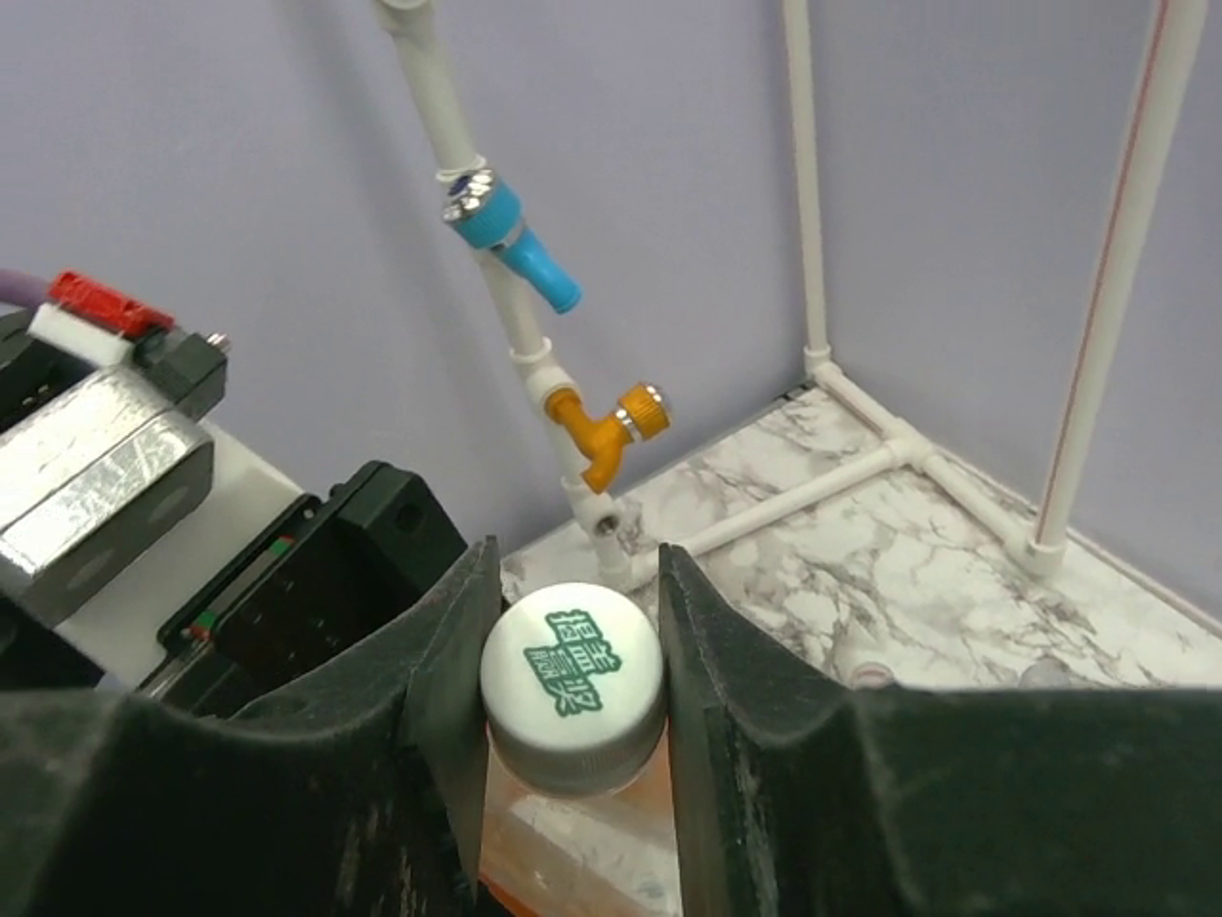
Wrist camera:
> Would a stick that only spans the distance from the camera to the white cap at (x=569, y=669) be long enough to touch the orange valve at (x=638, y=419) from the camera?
no
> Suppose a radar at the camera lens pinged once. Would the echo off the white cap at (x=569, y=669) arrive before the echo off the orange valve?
yes
